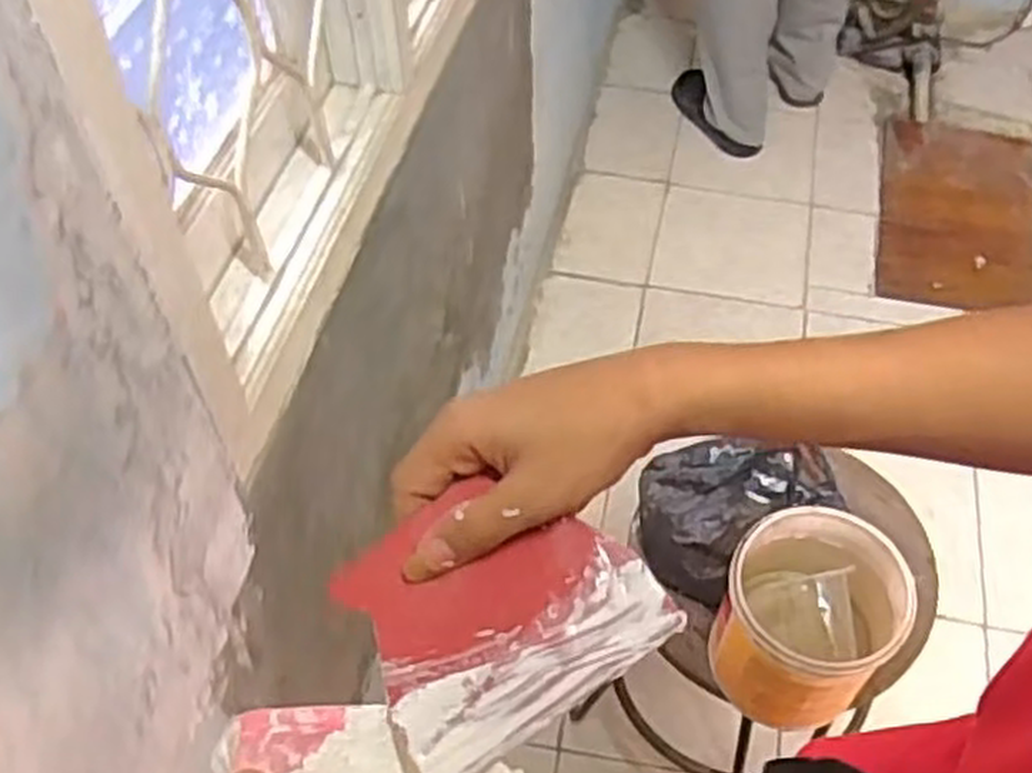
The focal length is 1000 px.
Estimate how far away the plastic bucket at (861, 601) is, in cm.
90.2
